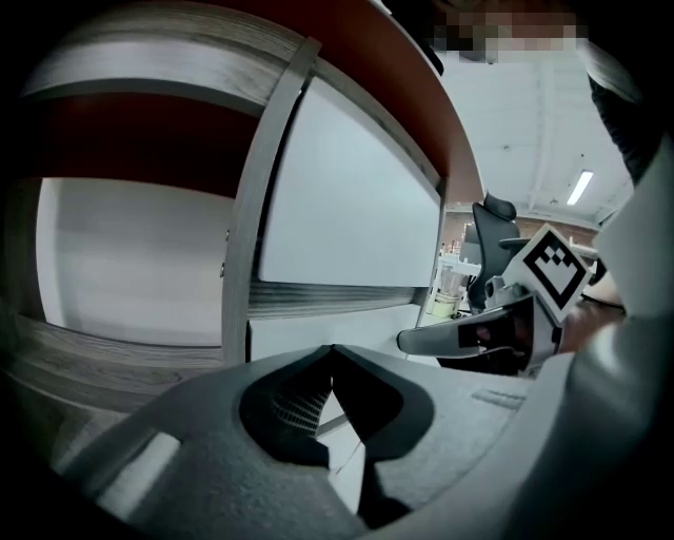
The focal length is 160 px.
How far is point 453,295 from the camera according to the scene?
189.1 centimetres

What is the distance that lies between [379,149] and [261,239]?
0.103 metres

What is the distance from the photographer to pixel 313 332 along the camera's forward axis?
109 millimetres

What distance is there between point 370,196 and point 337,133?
0.143ft

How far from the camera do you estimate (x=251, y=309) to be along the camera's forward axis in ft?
0.247

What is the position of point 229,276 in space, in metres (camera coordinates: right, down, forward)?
(-0.045, 0.004, 0.062)

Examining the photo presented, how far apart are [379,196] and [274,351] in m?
0.130

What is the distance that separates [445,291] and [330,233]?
8.161 feet

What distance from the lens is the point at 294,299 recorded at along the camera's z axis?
90 mm

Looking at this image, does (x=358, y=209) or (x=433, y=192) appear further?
(x=433, y=192)

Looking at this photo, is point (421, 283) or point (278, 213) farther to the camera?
point (421, 283)

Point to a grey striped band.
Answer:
[337,301]

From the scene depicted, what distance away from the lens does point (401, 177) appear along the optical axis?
4.62 inches

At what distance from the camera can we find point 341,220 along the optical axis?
0.087m

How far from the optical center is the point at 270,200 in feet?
0.210

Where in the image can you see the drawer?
(358, 329)

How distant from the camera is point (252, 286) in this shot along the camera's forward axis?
73mm

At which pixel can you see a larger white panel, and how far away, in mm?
(348, 190), 86 mm

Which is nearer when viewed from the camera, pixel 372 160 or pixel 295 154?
pixel 295 154

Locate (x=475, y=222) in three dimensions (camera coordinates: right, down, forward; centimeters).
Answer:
(85.6, -27.1, 74.7)
